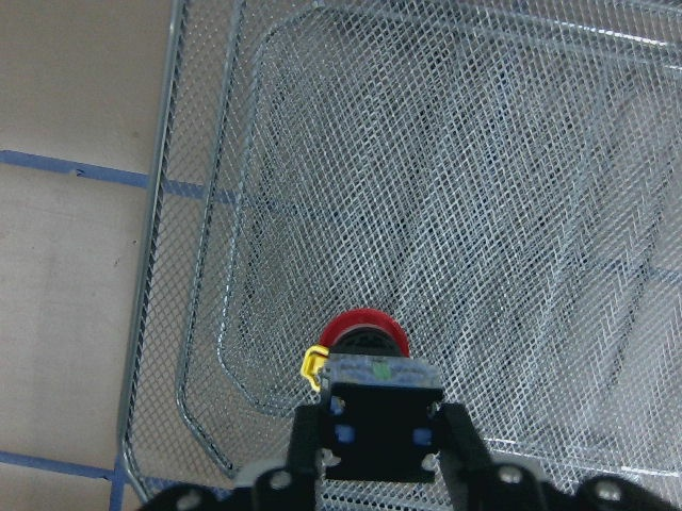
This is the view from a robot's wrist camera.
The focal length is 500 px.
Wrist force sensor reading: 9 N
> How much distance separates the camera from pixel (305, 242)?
36.6 cm.
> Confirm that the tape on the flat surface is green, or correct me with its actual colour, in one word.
Blue
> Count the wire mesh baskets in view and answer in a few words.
Just one basket
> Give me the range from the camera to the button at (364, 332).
19.4 cm.
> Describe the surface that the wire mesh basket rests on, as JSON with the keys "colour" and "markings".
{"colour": "brown", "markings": "strips of tape"}
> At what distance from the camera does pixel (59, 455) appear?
39.9 cm.
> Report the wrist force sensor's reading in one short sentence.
The wrist force sensor reads 9 N.
